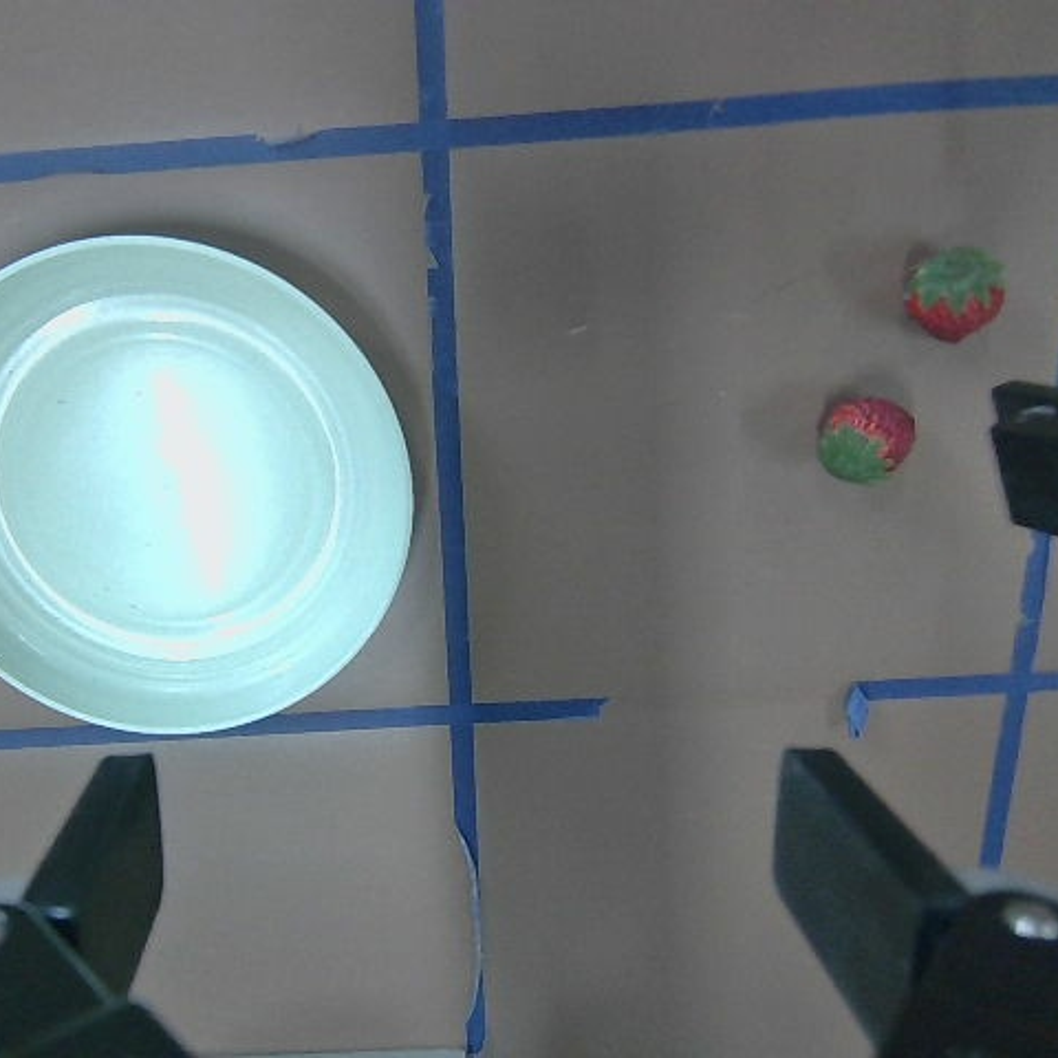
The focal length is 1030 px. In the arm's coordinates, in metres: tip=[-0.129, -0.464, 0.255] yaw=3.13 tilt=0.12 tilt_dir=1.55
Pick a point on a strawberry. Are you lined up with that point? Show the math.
Strawberry: pixel (955, 287)
Where the gripper would land: (436, 414)
Gap right in the image ≈ 0.179 m
Gap up in the image ≈ 0.048 m
Image right, in the arm's axes = (cos(yaw), sin(yaw)) = (cos(3.13), sin(3.13)) = (-1.000, 0.012)
Image up, in the arm's axes = (-sin(yaw), cos(yaw)) = (-0.012, -1.000)
Move = gap right × image right + gap up × image up = 0.179 × (-1.000, 0.012) + 0.048 × (-0.012, -1.000) = (-0.180, -0.046) m
Target = tip + move = (-0.129, -0.464) + (-0.180, -0.046) = (-0.309, -0.510) m
Distance to move = √((-0.180)² + (-0.046)²) = 0.186 m
Lined up (within 0.02 m)? 0.186 ≥ 0.02, so no
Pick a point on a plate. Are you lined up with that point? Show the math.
Plate: pixel (150, 490)
Where the gripper would land: (436, 414)
Gap right in the image ≈ -0.113 m
Gap up in the image ≈ -0.027 m
Image right, in the arm's axes = (cos(yaw), sin(yaw)) = (cos(3.13), sin(3.13)) = (-1.000, 0.012)
Image up, in the arm's axes = (-sin(yaw), cos(yaw)) = (-0.012, -1.000)
Move = gap right × image right + gap up × image up = -0.113 × (-1.000, 0.012) + (-0.027) × (-0.012, -1.000) = (0.113, 0.026) m
Target = tip + move = (-0.129, -0.464) + (0.113, 0.026) = (-0.016, -0.438) m
Distance to move = √(0.113² + 0.026²) = 0.116 m
Lined up (within 0.02 m)? 0.116 ≥ 0.02, so no
